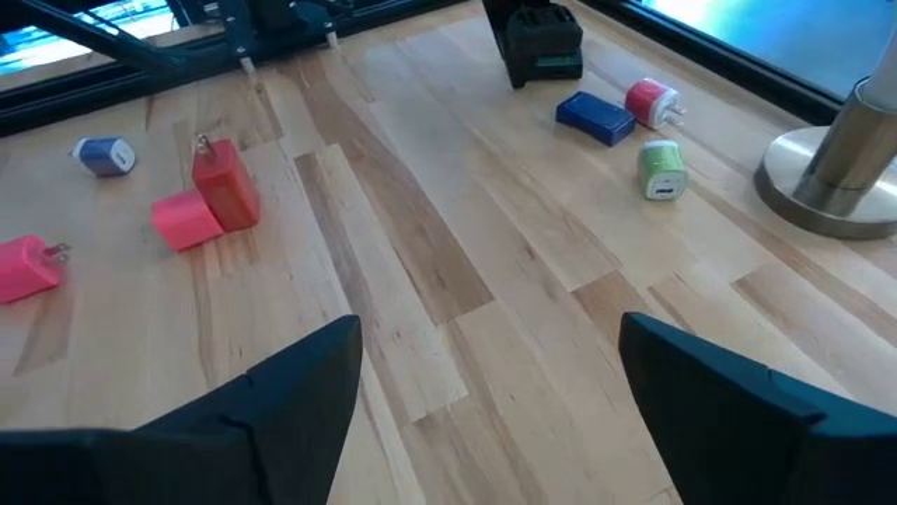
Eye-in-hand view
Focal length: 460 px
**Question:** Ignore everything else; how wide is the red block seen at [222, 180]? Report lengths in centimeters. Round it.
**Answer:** 4 cm

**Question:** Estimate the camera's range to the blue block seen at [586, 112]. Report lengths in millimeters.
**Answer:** 396 mm

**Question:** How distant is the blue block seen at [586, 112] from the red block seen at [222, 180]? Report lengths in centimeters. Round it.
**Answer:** 30 cm

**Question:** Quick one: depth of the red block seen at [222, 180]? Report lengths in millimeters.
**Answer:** 330 mm

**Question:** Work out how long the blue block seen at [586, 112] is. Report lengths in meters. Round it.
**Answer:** 0.06 m

